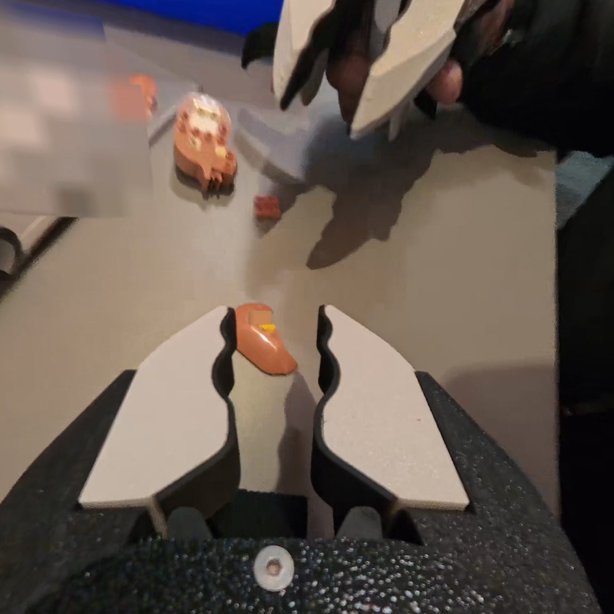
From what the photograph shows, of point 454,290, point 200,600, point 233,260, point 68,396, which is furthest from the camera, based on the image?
point 454,290

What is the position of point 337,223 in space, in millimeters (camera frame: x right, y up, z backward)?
(19, 56, -240)

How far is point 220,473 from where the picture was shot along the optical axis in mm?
66

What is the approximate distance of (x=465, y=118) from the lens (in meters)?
0.345

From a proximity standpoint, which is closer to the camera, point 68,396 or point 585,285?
point 68,396

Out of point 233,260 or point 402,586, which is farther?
point 233,260

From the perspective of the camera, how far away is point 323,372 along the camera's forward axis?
0.104 meters

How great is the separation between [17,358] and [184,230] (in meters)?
0.110

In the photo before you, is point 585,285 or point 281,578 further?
point 585,285

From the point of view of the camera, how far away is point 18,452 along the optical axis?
0.420 feet

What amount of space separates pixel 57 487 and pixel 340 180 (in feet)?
0.822

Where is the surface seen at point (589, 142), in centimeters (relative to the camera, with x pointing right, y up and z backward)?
(26.0, 15.0, -35.5)

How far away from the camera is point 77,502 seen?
5.4cm

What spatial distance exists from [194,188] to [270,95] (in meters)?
0.122

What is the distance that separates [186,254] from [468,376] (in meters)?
0.183

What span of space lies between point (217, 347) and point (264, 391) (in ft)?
0.260

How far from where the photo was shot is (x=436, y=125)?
327mm

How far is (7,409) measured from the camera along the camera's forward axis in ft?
0.441

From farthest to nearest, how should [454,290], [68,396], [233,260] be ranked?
[454,290] > [233,260] > [68,396]

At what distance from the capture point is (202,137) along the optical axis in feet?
0.701

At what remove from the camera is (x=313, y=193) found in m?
0.248

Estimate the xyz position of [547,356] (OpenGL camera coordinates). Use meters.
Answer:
(0.154, -0.034, -0.232)

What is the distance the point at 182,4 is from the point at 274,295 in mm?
271
